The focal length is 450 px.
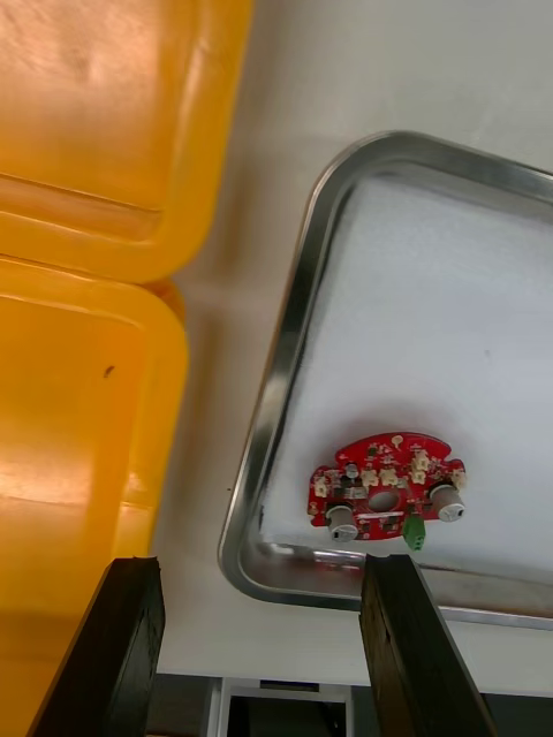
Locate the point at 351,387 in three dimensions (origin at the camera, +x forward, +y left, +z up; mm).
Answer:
(251, -48, -17)

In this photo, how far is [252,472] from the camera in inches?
9.48

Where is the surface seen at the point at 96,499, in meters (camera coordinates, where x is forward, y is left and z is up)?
(0.263, 0.099, -0.083)

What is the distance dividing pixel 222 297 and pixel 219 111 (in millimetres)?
101

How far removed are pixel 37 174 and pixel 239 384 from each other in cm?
13.8

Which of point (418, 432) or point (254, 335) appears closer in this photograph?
point (254, 335)

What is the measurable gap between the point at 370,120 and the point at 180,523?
245mm

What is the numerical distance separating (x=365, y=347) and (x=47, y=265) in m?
0.16

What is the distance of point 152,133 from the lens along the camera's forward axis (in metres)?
0.20

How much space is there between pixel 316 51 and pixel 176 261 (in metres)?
0.12

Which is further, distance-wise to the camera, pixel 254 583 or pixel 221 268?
pixel 254 583

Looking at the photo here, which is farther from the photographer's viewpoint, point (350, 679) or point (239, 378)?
point (350, 679)

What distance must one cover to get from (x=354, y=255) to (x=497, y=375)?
112 mm

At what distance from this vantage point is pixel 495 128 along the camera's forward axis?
0.21 meters

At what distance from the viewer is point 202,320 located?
234 millimetres

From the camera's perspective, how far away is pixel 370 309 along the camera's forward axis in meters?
0.23

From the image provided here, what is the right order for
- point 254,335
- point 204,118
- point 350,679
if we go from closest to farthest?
point 204,118 → point 254,335 → point 350,679

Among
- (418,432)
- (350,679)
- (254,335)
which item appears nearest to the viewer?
(254,335)

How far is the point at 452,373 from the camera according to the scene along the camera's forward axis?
254mm

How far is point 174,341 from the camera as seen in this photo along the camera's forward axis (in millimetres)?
166

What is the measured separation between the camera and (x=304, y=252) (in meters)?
0.20

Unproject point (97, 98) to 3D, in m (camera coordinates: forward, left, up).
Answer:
(0.193, 0.072, 0.111)

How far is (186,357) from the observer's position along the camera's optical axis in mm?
168
